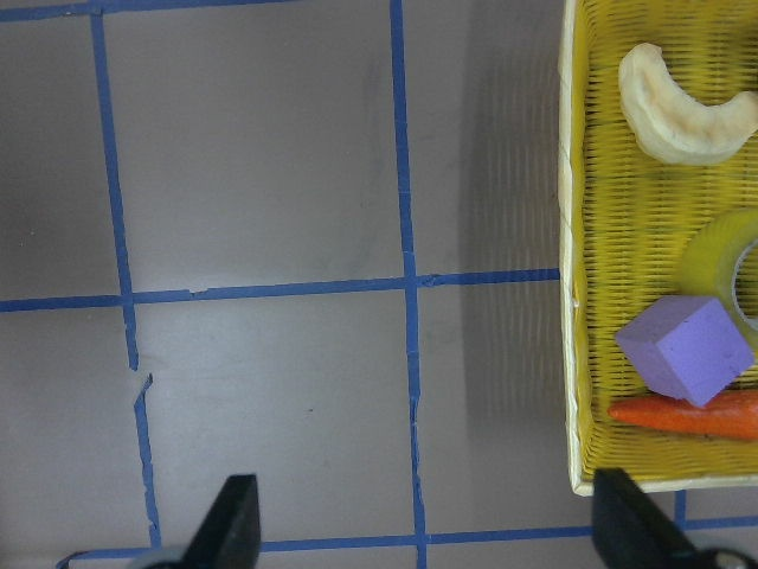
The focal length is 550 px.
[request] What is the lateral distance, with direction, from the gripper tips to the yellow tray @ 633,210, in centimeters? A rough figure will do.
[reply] 19 centimeters to the right.
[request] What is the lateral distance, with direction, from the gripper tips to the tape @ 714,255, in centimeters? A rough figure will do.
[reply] 24 centimeters to the right.
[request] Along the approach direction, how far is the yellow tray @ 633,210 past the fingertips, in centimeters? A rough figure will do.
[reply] Roughly 31 centimeters.
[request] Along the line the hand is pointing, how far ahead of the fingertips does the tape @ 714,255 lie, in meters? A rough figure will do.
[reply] Roughly 0.27 meters.
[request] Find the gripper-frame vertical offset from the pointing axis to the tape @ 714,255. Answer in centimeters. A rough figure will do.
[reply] 5 centimeters up.
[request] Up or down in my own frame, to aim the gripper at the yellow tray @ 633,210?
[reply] Up.
